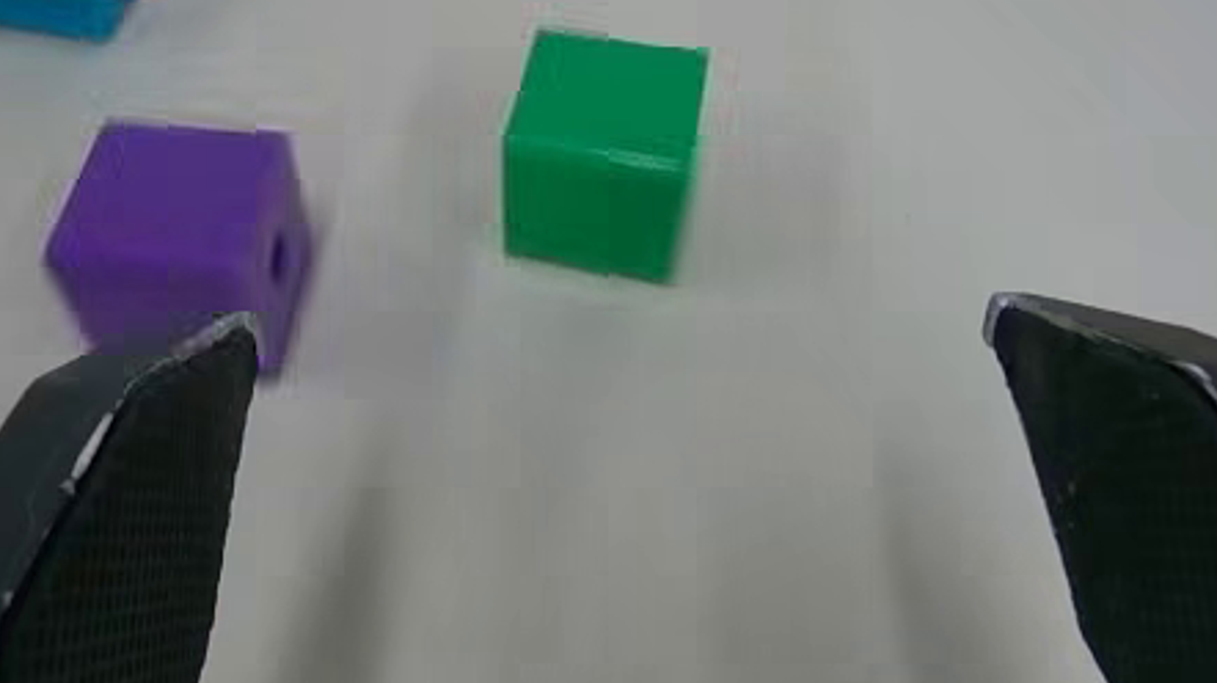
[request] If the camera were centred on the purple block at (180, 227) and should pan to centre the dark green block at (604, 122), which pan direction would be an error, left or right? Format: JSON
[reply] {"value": "left"}
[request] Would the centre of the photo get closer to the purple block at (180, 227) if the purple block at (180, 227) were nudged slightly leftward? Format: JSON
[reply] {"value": "no"}
